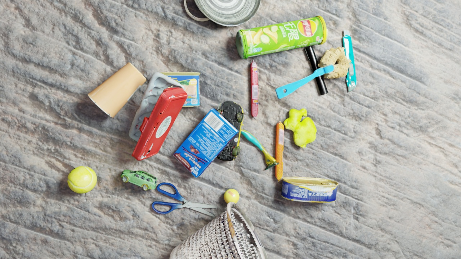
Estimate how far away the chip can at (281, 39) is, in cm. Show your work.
Edges: (236, 46), (327, 29)
True size parallel to the image plane ~ 23.0 cm
Size in pixels = sqrt((327 - 236)**2 + (46 - 29)**2) = 93 px
Focal length ~ 330 px
Depth = focal length * true size / size in pixels = 330 * 23.0 / 93 = 81.6 cm
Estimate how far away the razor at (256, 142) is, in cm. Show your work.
Edges: (240, 130), (272, 166)
True size parallel to the image plane ~ 12.5 cm
Size in pixels = sqrt((272 - 240)**2 + (166 - 130)**2) = 48 px
Depth = focal length * true size / size in pixels = 330 * 12.5 / 48 = 85.9 cm
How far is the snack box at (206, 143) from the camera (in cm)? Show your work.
Edges: (226, 119), (183, 165)
True size parallel to the image plane ~ 15.6 cm
Size in pixels = sqrt((226 - 183)**2 + (165 - 119)**2) = 63 px
Depth = focal length * true size / size in pixels = 330 * 15.6 / 63 = 81.7 cm
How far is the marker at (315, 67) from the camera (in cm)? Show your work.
Edges: (308, 46), (324, 94)
True size parallel to the image plane ~ 13.3 cm
Size in pixels = sqrt((324 - 308)**2 + (94 - 46)**2) = 51 px
Depth = focal length * true size / size in pixels = 330 * 13.3 / 51 = 86.1 cm
